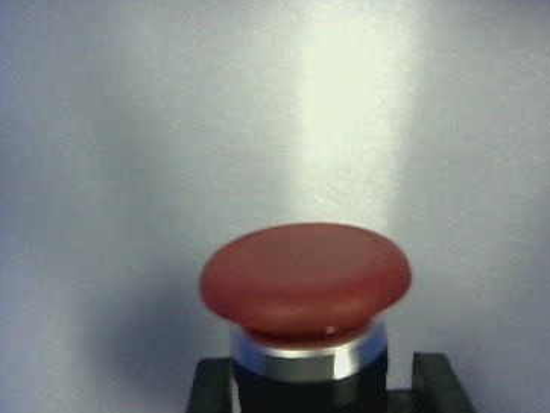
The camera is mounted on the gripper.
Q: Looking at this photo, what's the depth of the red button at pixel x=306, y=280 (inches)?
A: roughly 5 in
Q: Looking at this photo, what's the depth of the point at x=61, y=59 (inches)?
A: roughly 6 in
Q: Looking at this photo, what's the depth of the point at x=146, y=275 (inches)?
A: roughly 7 in
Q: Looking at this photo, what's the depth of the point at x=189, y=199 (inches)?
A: roughly 7 in
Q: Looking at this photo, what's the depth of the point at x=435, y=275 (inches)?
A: roughly 7 in
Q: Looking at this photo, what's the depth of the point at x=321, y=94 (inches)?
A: roughly 6 in
